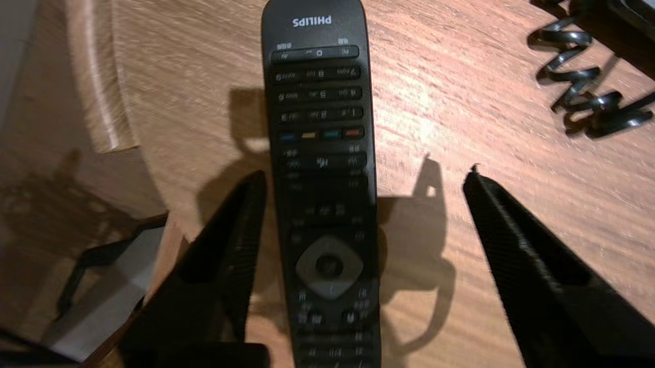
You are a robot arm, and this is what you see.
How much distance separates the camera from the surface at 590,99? 14.8 cm.
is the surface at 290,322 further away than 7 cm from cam Yes.
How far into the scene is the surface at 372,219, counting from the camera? 15.1 cm.
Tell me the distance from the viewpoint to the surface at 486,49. 15.1 cm.
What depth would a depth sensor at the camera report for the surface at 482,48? 15.1 cm.
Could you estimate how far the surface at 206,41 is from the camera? 15.7 cm.
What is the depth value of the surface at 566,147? 15.6 cm.
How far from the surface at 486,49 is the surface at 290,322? 16.0 cm.
